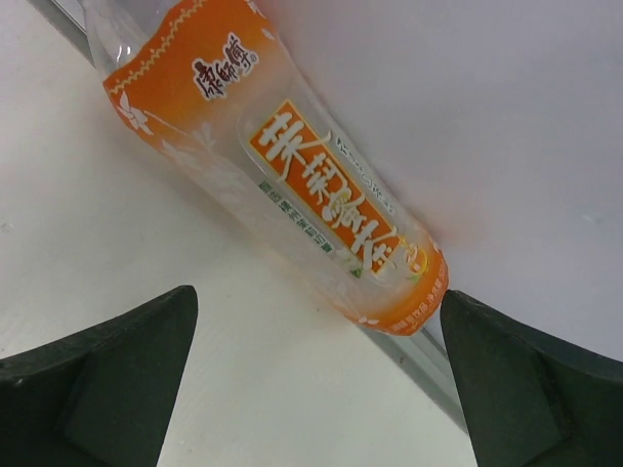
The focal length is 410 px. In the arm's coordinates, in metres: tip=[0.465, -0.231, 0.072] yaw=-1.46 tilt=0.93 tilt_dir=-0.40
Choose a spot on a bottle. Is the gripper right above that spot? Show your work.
Bottle: pixel (201, 77)
Spot straight below the gripper: (250, 271)
Error right in the image ≈ -0.039 m
Error up in the image ≈ 0.073 m
Image right, in the arm's axes = (cos(yaw), sin(yaw)) = (cos(-1.46), sin(-1.46)) = (0.111, -0.994)
Image up, in the arm's axes = (-sin(yaw), cos(yaw)) = (0.994, 0.111)
Move = error right · image right + error up · image up = -0.039 · (0.111, -0.994) + 0.073 · (0.994, 0.111) = (0.068, 0.047) m
New position = tip + move = (0.465, -0.231) + (0.068, 0.047) = (0.533, -0.184) m
Distance to move = √(0.068² + 0.047²) = 0.083 m
Lined up (within 0.02 m)? 0.083 ≥ 0.02, so no
